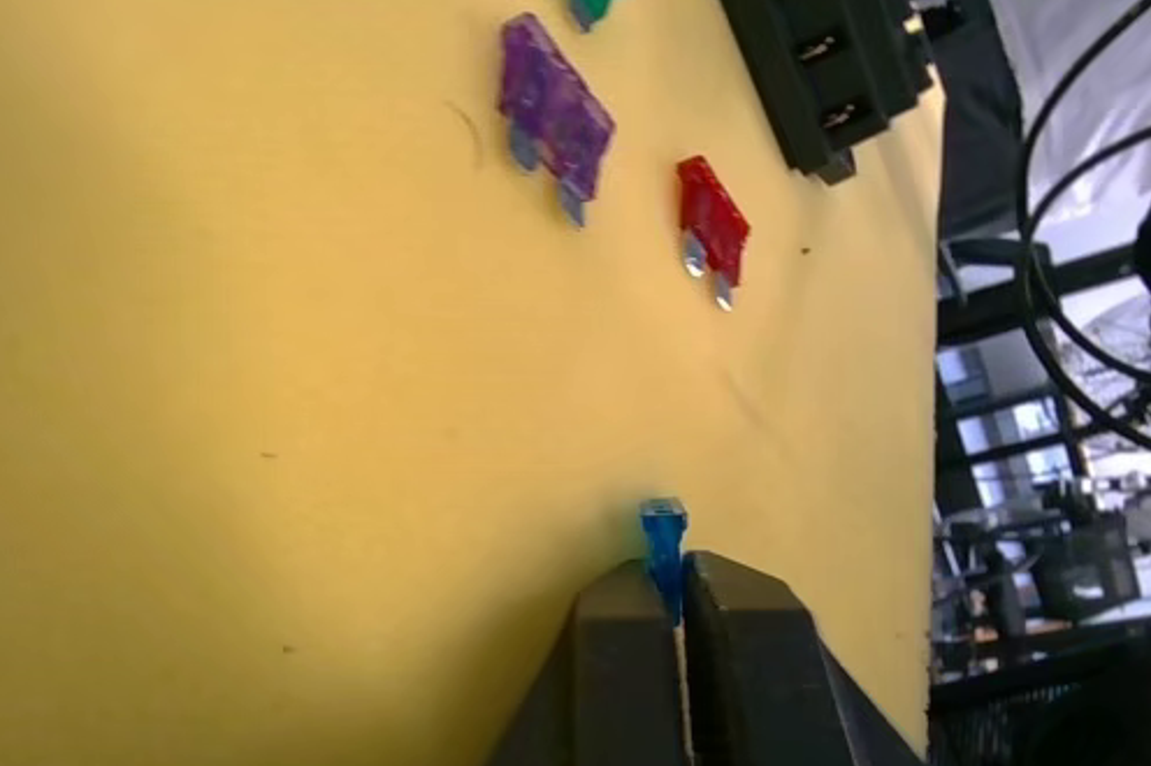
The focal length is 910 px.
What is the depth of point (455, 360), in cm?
8.7
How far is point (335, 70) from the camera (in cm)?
8.4
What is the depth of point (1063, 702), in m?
0.308
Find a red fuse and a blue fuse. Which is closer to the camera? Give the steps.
Red fuse: pixel (711, 226), depth ≈ 14.3 cm
Blue fuse: pixel (664, 518), depth ≈ 9.9 cm
Depths: 9.9 < 14.3
Closer to the camera: blue fuse
